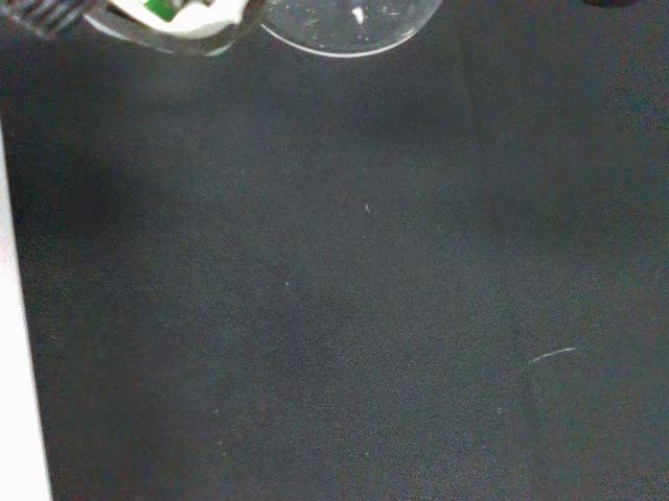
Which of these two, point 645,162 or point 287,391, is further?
point 645,162

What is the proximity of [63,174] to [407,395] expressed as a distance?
15.6 centimetres

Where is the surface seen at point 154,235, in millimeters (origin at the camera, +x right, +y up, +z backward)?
(-70, 6, -243)

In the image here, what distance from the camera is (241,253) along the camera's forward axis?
24.6 centimetres

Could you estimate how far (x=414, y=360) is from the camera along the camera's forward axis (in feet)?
0.780

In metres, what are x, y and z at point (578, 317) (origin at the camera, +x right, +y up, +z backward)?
(0.097, -0.027, -0.258)

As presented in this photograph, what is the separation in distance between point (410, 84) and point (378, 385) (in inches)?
5.85

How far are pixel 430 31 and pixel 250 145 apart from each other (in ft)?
0.389

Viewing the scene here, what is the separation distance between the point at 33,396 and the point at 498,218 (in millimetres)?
188

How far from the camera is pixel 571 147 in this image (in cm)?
30.2

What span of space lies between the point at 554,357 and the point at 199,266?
0.461 feet

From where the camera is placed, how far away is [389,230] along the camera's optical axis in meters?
0.262

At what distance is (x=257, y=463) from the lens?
0.212 m

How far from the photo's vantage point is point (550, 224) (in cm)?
27.8

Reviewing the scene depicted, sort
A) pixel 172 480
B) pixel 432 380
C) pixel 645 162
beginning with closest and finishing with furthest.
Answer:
pixel 172 480
pixel 432 380
pixel 645 162

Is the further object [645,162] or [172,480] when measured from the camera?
[645,162]

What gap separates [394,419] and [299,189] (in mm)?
100

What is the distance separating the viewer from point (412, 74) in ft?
1.005

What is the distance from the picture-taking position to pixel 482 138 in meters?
0.295

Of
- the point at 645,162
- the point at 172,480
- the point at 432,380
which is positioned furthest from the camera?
the point at 645,162

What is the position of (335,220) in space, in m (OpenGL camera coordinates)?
(-0.001, 0.013, -0.260)

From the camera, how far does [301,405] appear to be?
223 millimetres

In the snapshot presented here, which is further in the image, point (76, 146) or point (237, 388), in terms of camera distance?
point (76, 146)
